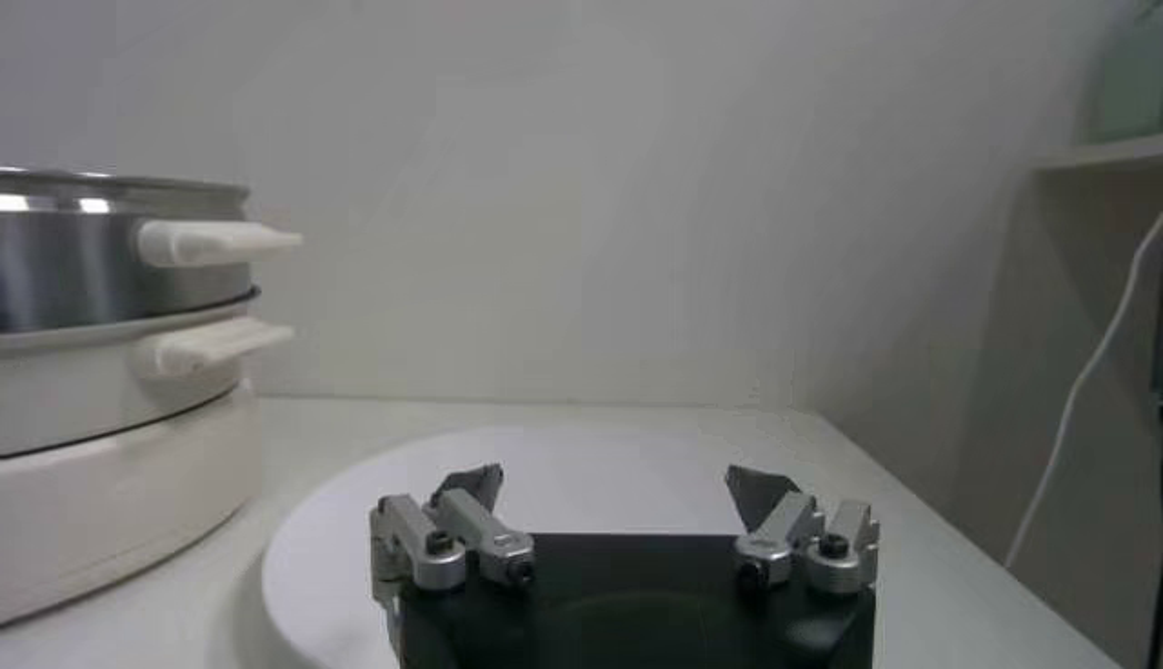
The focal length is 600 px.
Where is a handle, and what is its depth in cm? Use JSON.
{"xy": [175, 242], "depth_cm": 31.1}
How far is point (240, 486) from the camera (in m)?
0.405
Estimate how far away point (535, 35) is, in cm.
59.6
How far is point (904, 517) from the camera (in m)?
0.427
